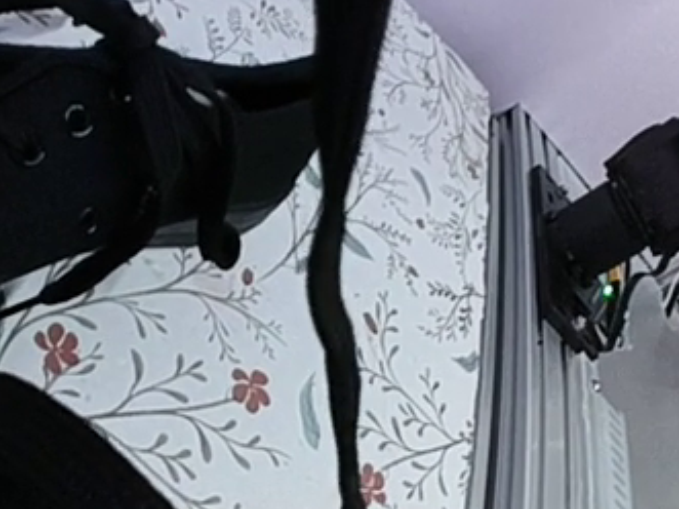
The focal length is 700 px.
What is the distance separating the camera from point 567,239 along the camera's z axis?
51.7 cm

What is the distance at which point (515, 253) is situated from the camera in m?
0.48

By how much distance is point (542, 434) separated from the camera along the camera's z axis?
383mm

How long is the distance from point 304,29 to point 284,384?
253 mm

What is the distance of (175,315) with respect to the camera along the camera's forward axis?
23.2 cm

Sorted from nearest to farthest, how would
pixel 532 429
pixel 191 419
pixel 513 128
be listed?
pixel 191 419, pixel 532 429, pixel 513 128

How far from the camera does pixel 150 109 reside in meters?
0.17

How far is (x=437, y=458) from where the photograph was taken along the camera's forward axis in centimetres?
29.9

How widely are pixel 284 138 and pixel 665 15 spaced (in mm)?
548

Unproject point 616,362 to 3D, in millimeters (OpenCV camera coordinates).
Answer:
(225, 87, 535)

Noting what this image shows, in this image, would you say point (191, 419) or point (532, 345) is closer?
point (191, 419)

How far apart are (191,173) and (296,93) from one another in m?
0.07

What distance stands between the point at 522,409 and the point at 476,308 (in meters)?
0.06

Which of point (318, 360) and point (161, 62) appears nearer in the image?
point (161, 62)

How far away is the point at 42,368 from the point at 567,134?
2.077ft

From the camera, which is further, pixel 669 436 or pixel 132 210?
pixel 669 436

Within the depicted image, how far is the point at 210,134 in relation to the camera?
18.8cm

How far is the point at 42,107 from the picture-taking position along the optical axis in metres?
0.16

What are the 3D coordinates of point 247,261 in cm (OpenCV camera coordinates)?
(-3.6, 0.3, 27.4)

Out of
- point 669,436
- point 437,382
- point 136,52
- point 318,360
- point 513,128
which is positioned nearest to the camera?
point 136,52

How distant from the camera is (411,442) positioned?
0.29 m

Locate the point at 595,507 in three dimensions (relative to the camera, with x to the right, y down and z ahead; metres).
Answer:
(0.156, 0.153, 0.387)
